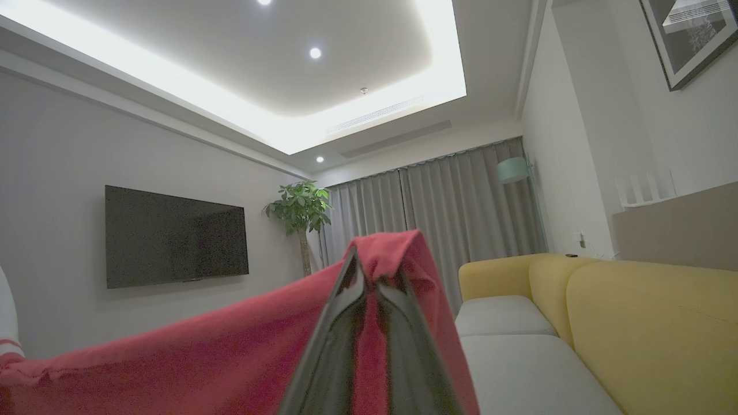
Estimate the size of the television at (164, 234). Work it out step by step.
Actual span ≈ 117.2 cm
Edges: (105, 237), (245, 232)
Span in pixels = √((245 − 105)² + (237 − 232)²) = 140 px
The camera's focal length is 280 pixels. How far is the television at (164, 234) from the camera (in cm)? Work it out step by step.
Distance from the camera = focal length × actual span ÷ span in pixels = 280 × 117.2 ÷ 140 = 234.4 cm
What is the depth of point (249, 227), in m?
3.171
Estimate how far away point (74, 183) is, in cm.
181.8
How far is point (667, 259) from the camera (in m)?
1.008
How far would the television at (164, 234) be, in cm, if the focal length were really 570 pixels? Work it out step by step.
Distance from the camera = focal length × actual span ÷ span in pixels = 570 × 117.2 ÷ 140 = 477.2 cm
